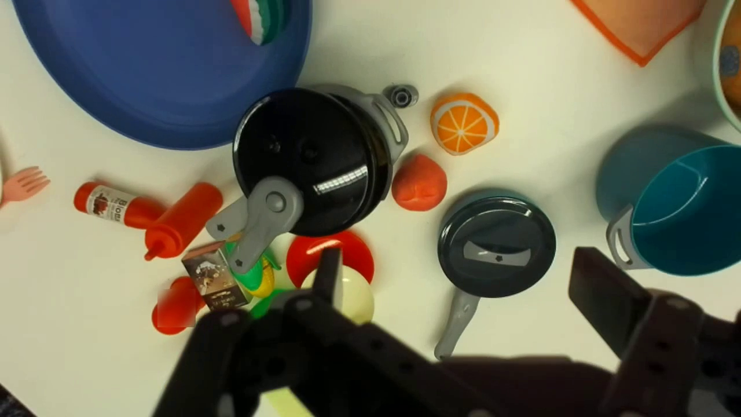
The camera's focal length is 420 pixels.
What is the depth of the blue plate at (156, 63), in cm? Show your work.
Actual size ~ 22.1 cm
Edges: (51, 75), (299, 75)
Apparent size = 299 - 51 = 248 px
Distance from the camera = focal length * actual size / apparent size = 420 * 22.1 / 248 = 37.4 cm
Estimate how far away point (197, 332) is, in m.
0.103
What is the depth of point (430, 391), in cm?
7.6
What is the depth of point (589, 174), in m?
0.414
